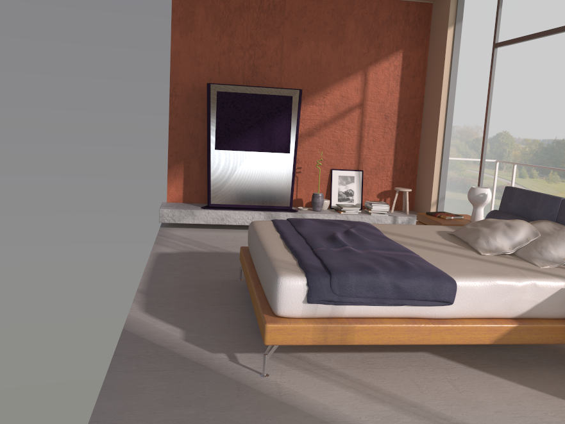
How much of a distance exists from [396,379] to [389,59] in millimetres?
5518

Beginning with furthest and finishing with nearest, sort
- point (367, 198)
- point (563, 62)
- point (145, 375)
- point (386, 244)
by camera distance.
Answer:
point (563, 62), point (367, 198), point (386, 244), point (145, 375)

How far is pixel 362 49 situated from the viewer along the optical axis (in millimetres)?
7697

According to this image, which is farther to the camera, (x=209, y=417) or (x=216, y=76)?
(x=216, y=76)

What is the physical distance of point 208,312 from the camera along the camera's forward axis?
4.21 meters

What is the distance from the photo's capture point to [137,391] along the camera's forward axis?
294 centimetres

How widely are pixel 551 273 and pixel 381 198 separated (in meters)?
4.56

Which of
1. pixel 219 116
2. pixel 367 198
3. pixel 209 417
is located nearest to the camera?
pixel 209 417

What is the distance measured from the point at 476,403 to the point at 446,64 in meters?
5.31

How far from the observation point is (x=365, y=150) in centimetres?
793

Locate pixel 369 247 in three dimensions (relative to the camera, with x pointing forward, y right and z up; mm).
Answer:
(3873, 595, -245)

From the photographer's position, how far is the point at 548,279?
3445mm

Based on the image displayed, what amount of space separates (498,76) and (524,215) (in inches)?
786

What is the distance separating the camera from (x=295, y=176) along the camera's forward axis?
7.85 metres

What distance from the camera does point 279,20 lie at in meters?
7.49

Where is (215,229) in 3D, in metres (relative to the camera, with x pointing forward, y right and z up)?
(7.40, -0.87, -0.22)

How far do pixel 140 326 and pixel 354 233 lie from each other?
166 centimetres

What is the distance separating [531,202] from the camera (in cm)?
473

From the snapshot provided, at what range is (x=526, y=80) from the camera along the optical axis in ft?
73.1

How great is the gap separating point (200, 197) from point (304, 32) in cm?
262

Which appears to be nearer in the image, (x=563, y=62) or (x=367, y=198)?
(x=367, y=198)

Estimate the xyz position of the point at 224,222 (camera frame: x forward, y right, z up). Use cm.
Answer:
(723, -73, -14)

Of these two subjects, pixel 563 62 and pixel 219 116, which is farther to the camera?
pixel 563 62
